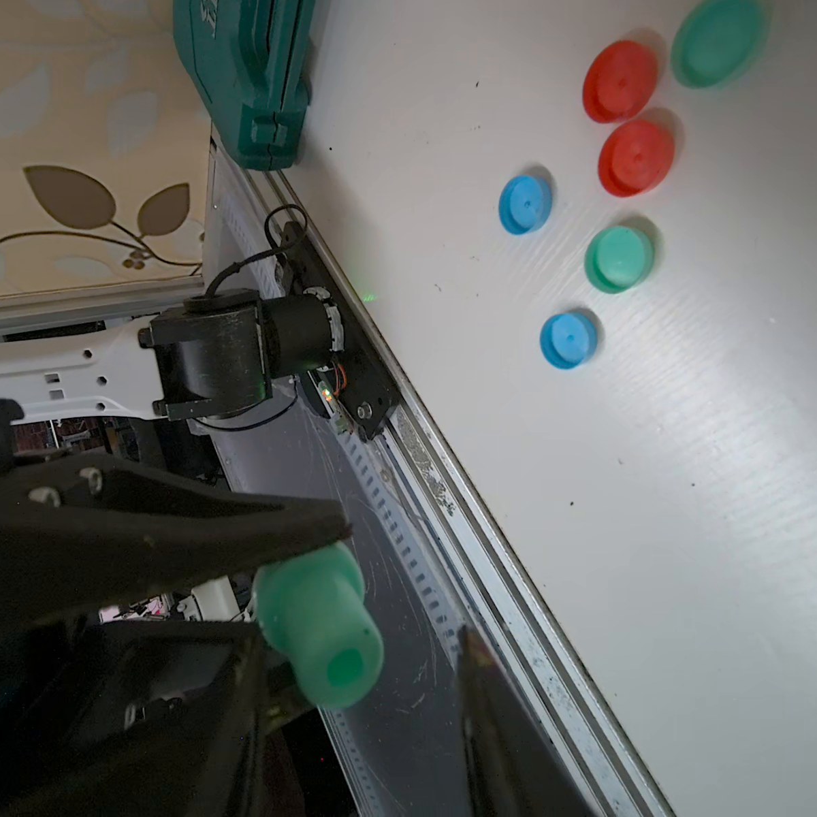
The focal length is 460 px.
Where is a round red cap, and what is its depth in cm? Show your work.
Location: (621, 80)
Endpoints: (589, 68), (650, 98)
Size in pixels = √((650 − 589)² + (98 − 68)²) = 68 px
Real size ≈ 2.7 cm
Depth = focal length × real size ÷ size in pixels = 460 × 2.7 ÷ 68 = 18.3 cm
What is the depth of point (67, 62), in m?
0.421
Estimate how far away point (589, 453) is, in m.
0.228
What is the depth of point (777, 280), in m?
0.156
